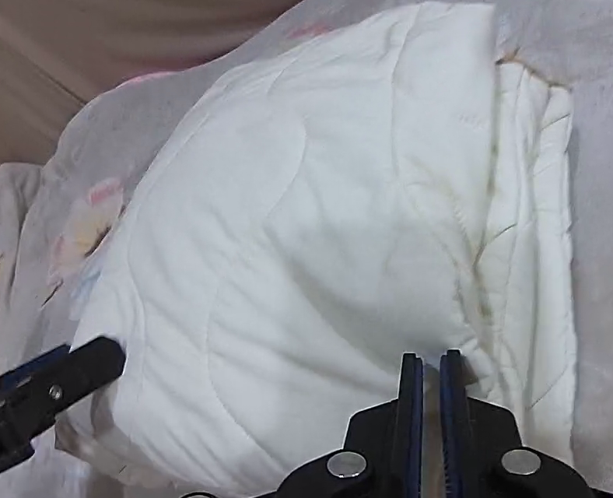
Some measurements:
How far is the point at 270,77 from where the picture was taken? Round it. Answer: Roughly 23 centimeters
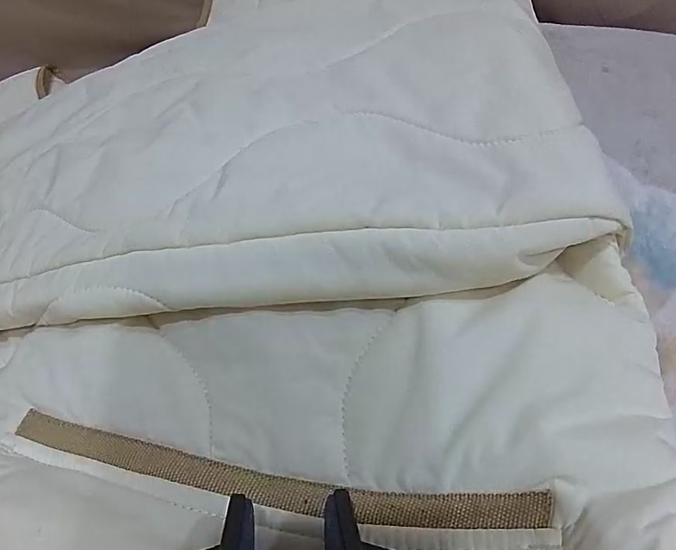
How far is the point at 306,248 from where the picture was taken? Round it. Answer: Roughly 15 centimeters
